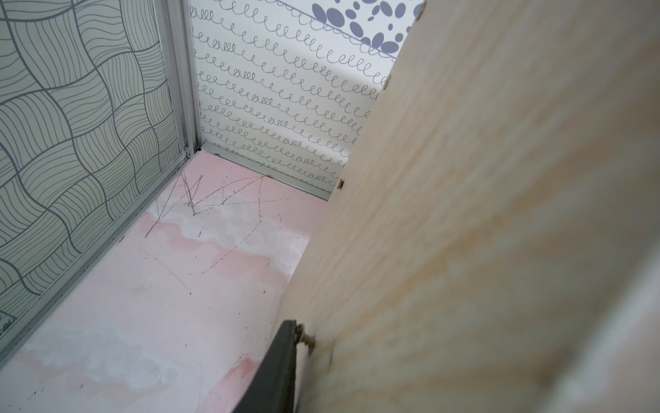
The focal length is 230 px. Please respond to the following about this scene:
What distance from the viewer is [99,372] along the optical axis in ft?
0.79

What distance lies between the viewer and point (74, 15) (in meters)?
0.23

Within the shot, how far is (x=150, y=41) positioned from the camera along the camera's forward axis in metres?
0.32

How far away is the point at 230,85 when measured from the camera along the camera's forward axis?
15.73 inches

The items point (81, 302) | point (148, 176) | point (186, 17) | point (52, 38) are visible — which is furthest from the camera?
point (148, 176)

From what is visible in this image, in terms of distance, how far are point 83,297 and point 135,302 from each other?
0.05 m

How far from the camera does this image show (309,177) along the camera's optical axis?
1.648 feet

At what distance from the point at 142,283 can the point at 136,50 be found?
0.29 m

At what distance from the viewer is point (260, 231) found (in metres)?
0.39

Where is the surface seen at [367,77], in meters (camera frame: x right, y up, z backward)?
(0.063, 0.174, -0.348)

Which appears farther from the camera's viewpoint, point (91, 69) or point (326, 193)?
point (326, 193)

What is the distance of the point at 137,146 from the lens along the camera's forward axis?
1.205 ft

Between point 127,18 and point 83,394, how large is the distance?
39.4 cm

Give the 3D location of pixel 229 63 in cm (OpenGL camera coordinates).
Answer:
(-15.7, 21.0, -37.5)

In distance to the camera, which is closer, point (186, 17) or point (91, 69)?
point (91, 69)

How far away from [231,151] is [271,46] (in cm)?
22.6

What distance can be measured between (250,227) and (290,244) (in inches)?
2.87

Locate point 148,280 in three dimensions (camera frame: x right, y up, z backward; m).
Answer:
(-0.233, -0.096, -0.303)

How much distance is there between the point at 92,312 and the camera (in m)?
0.27

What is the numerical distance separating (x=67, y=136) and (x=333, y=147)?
35.6 cm

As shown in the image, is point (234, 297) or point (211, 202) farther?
point (211, 202)

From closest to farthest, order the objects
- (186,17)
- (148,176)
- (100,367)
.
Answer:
(100,367) < (186,17) < (148,176)

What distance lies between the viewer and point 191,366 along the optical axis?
0.27 meters
